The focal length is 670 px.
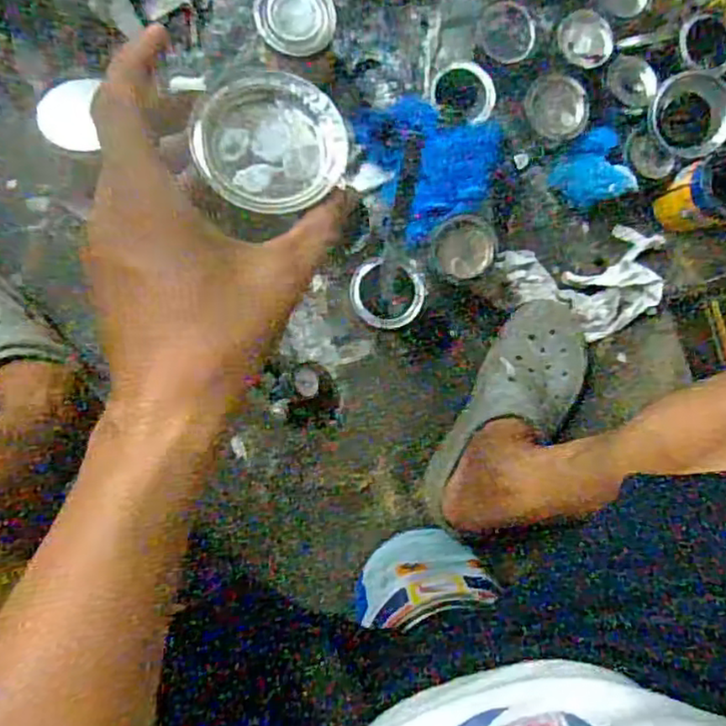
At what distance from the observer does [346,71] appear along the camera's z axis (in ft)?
2.493

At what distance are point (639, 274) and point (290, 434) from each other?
17.49 inches

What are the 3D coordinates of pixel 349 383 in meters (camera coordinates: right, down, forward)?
(-0.011, 0.022, 0.797)

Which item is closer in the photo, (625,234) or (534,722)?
(534,722)

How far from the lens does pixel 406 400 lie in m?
0.798

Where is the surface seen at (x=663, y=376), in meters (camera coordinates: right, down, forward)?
(0.393, 0.017, 0.827)

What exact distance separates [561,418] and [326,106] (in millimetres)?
514

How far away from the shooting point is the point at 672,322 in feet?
2.642

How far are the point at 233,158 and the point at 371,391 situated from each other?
48.4cm

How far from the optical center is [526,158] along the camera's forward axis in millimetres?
778

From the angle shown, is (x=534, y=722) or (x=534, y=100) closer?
(x=534, y=722)

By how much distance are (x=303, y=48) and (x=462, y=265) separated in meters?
0.263

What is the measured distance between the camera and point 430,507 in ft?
2.594

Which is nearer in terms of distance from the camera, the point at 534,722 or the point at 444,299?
the point at 534,722

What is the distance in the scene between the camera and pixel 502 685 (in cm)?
37.5

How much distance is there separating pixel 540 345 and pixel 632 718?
46.8 centimetres

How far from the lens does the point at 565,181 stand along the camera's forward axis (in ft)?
2.482

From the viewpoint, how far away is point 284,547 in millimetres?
768

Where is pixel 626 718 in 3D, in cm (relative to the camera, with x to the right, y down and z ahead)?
(14.0, 18.6, 34.4)

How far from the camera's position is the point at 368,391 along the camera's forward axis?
0.799 m

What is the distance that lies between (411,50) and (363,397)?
413mm
